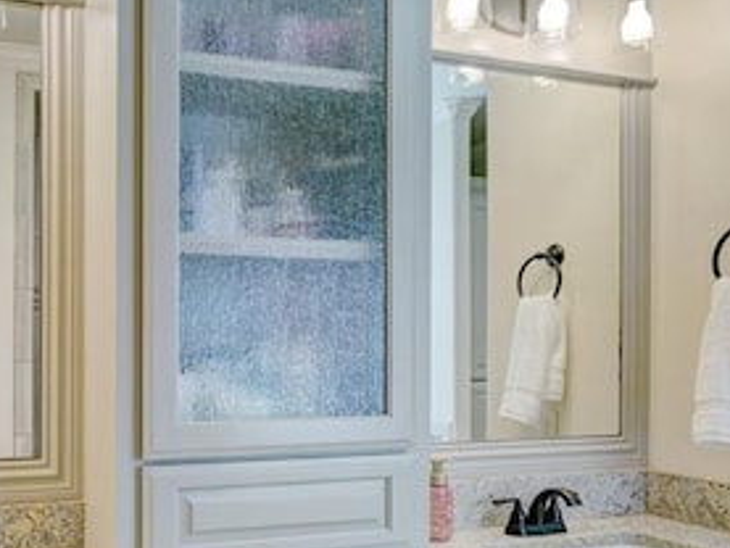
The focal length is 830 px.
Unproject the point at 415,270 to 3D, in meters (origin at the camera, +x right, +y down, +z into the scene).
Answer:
(0.09, 0.00, 1.68)

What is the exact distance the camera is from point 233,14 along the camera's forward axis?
1.57 m

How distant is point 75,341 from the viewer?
5.40 feet

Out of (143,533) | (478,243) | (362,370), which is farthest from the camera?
(478,243)

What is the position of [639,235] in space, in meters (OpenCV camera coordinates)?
(0.71, -0.09, 2.49)

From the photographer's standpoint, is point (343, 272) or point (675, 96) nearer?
point (343, 272)

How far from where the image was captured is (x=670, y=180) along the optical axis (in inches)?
96.9

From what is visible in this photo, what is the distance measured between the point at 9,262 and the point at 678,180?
1736 mm

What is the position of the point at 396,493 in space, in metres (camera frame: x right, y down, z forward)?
(0.06, 0.43, 1.61)

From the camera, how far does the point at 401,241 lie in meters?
1.67

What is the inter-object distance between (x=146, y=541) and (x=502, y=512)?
1.11 meters

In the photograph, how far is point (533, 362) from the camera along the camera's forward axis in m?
2.30

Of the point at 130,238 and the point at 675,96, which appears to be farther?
the point at 675,96

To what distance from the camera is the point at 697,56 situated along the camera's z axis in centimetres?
242

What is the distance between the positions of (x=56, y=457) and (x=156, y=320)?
0.46m

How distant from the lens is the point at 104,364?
1449 millimetres

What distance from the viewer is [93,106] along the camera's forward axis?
1630mm

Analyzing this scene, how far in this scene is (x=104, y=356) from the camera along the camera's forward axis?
1.45 metres

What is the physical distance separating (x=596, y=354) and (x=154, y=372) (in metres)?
1.41

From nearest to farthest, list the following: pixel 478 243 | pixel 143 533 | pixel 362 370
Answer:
1. pixel 143 533
2. pixel 362 370
3. pixel 478 243

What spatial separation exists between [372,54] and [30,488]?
1104mm

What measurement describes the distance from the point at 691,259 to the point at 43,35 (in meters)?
1.69

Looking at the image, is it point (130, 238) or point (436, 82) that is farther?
point (436, 82)
